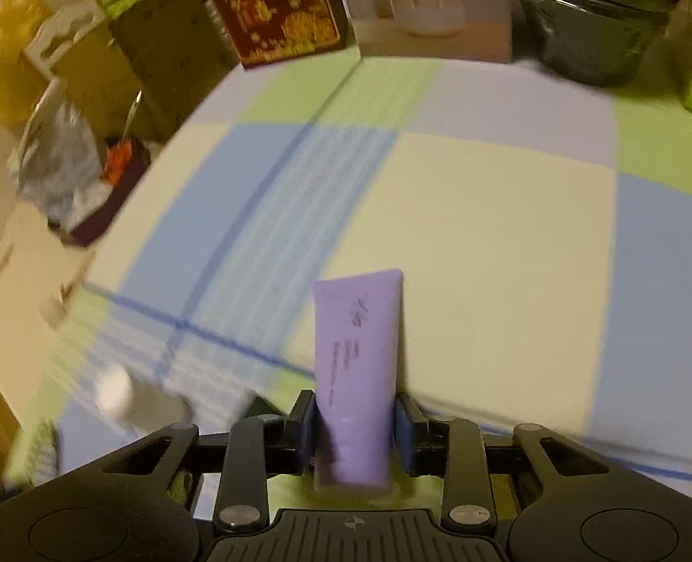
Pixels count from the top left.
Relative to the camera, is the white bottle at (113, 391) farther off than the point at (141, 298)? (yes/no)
no
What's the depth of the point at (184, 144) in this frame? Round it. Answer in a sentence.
Along the camera's viewing axis, the point at (184, 144) is 31 cm out.
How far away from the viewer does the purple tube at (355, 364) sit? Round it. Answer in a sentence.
The distance between the lens and the purple tube at (355, 364) is 13 cm.
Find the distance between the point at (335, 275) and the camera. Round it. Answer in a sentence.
The point at (335, 275) has a depth from the camera of 20 cm.
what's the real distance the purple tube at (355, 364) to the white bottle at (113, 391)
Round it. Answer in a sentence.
The direct distance between the purple tube at (355, 364) and the white bottle at (113, 391) works out to 11 cm.
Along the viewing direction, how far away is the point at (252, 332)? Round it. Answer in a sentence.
The point at (252, 332) has a depth from the camera of 20 cm.
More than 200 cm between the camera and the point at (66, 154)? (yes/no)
no
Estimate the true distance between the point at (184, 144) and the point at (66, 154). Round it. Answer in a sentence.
The 3D distance between the point at (184, 144) and the point at (66, 154) comes to 70 cm.
